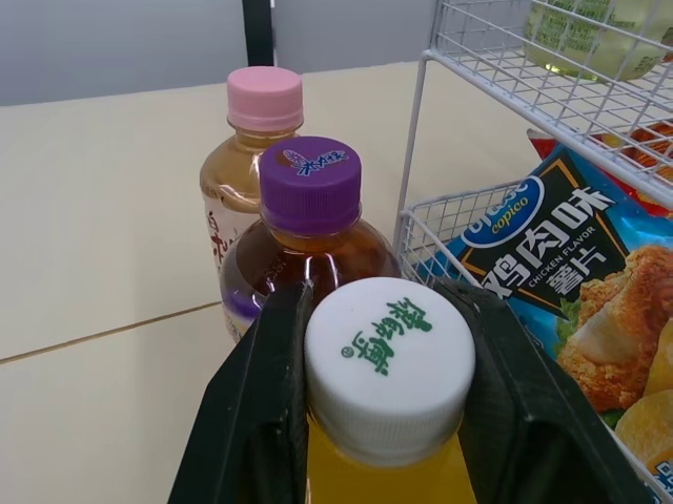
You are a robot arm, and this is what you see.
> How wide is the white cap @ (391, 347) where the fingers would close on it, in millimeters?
about 28 millimeters
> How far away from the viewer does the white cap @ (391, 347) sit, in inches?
about 2.8 inches
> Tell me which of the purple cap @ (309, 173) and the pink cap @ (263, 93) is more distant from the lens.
the pink cap
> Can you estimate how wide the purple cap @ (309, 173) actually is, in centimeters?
about 2.6 centimeters
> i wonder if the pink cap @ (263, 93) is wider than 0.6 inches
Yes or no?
yes
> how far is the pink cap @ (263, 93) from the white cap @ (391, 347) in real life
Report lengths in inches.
about 4.7 inches
